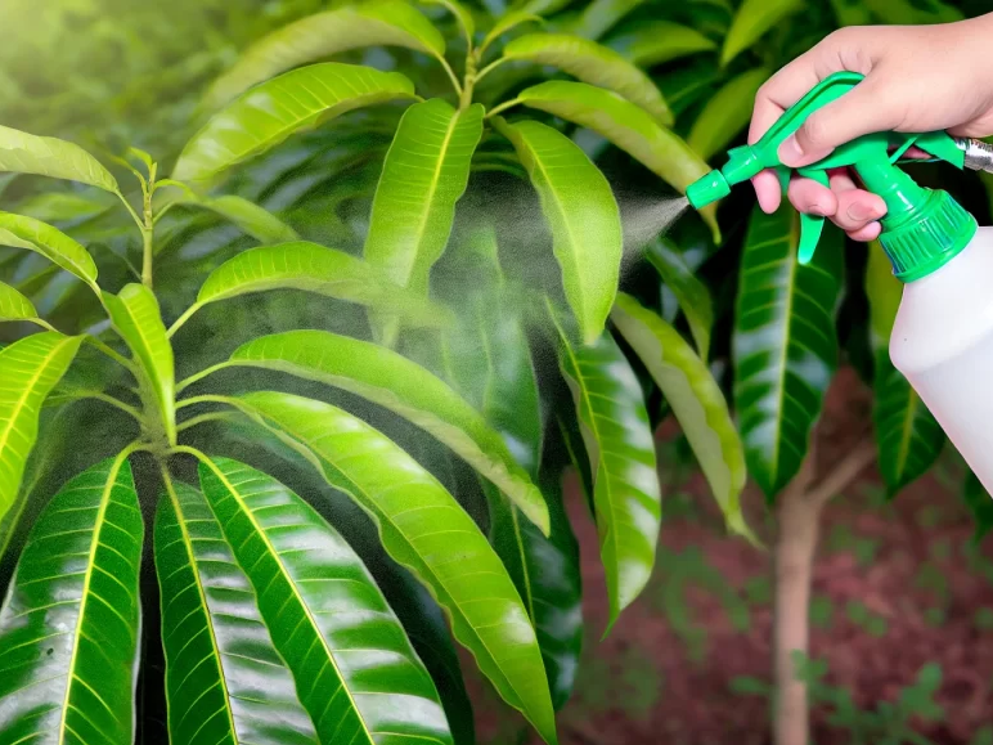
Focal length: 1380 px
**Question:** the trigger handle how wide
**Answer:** 0.015m

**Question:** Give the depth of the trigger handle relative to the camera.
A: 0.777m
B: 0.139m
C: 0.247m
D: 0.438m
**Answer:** A

